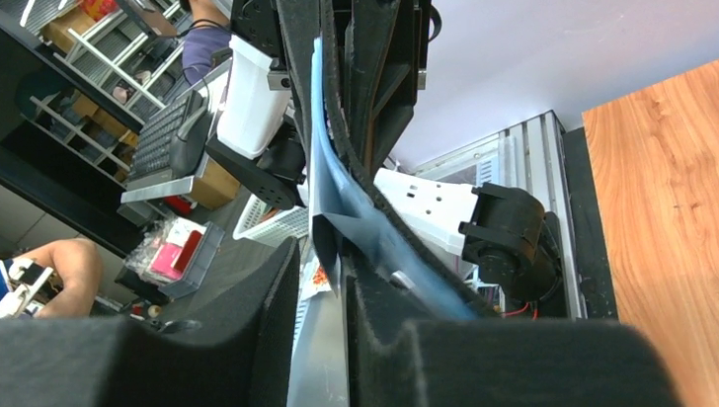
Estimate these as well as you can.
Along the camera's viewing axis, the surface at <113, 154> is four hundred twenty-two centimetres out.
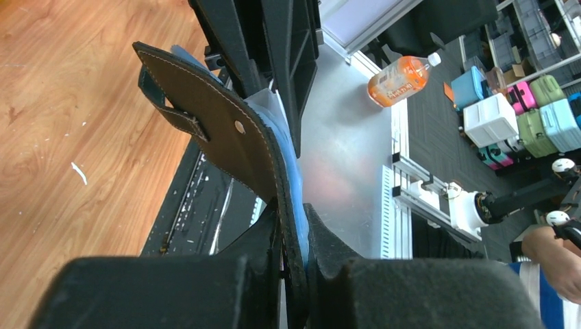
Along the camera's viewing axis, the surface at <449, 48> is four hundred fifty-five centimetres out.
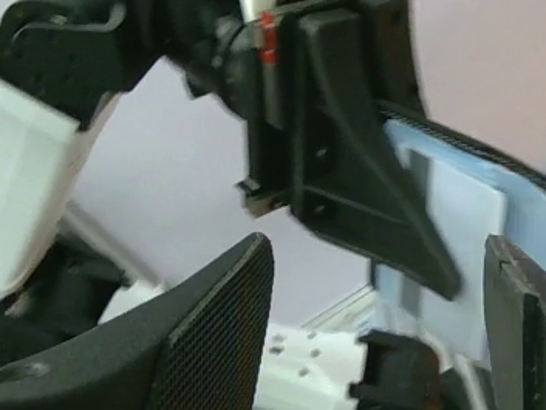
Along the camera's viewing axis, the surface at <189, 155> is seventy-eight centimetres out.
